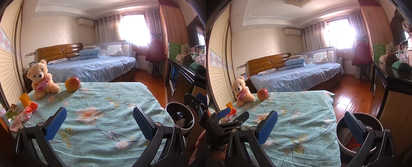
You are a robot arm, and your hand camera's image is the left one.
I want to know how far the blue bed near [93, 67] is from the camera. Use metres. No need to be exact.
roughly 0.84 m
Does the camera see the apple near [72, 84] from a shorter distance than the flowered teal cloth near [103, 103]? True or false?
false
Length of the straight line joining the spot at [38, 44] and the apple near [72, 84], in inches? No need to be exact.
roughly 97 in
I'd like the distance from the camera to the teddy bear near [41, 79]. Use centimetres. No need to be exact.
roughly 34 cm
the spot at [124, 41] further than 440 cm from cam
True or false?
false
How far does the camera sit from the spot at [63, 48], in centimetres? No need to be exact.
roughly 232 cm
